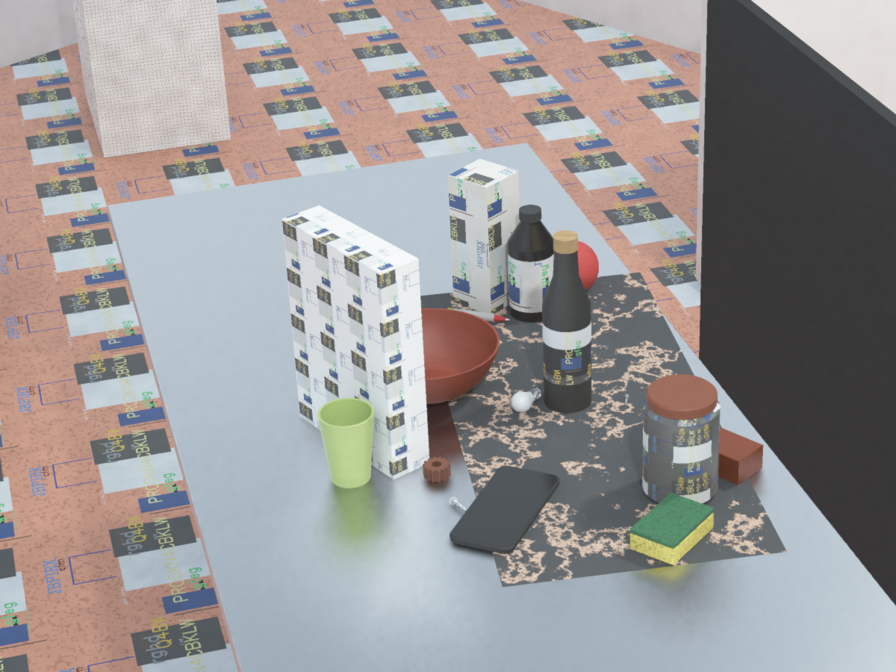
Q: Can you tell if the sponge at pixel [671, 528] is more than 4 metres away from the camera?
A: No
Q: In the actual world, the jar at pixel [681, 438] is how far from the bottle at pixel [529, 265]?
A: Around 0.49 metres
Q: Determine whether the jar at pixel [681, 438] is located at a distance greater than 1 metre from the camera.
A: Yes
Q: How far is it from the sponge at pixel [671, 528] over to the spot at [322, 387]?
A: Around 0.48 metres
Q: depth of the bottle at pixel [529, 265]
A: Around 2.59 metres
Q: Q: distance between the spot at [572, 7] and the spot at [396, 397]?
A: Around 3.86 metres
